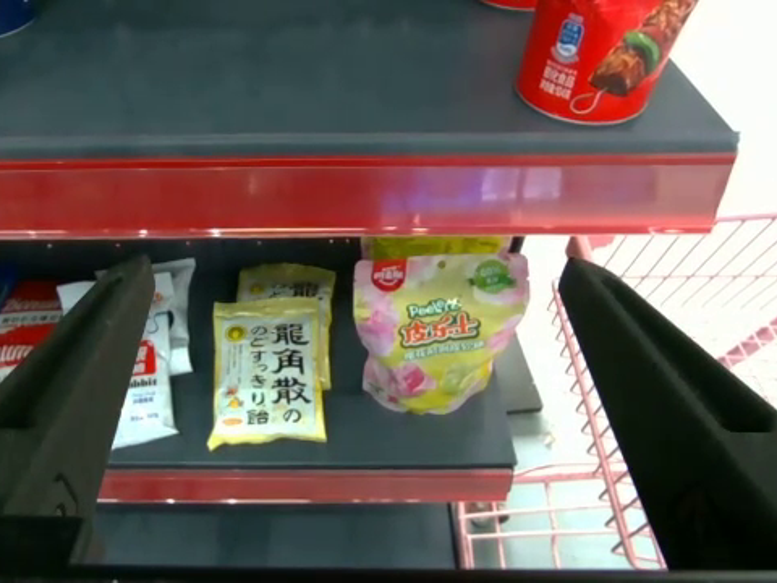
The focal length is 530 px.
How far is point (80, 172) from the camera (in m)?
0.260
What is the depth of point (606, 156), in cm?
27.0
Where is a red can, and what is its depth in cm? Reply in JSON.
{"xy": [601, 41], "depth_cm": 24.8}
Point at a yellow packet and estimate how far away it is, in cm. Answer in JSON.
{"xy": [267, 329], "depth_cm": 67.0}
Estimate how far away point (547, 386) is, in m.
1.158
